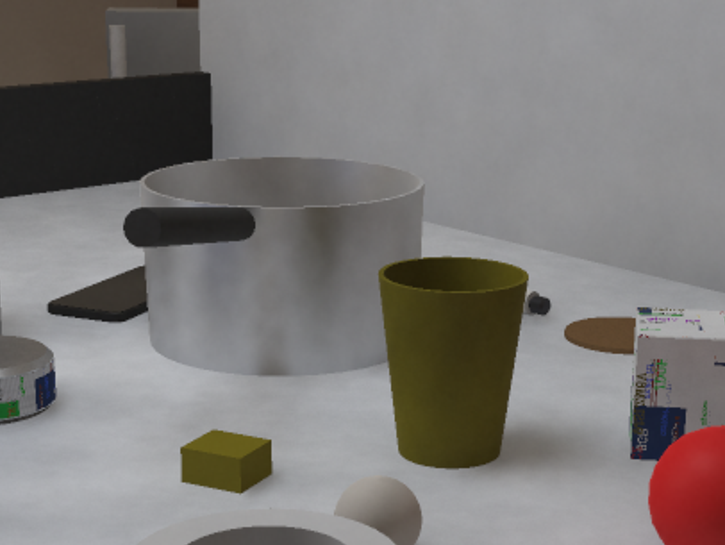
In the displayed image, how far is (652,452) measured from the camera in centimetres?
87.9

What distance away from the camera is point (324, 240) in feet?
3.327

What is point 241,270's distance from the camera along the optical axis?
1017 mm

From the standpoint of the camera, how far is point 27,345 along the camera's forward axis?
3.205 ft

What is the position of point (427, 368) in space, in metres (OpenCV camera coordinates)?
(0.036, 0.053, 0.848)

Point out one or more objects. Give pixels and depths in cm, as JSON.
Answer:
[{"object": "phone", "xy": [106, 299], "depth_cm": 119.4}, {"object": "block", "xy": [225, 461], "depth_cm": 82.9}, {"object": "cup", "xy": [450, 354], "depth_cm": 84.2}]

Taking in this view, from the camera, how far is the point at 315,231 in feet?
3.316

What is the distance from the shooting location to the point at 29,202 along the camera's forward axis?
1.600 metres

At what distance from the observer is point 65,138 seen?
165.9cm

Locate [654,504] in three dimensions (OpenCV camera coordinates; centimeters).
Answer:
(14.0, 11.1, 72.6)

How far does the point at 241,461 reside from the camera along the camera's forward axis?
826 mm
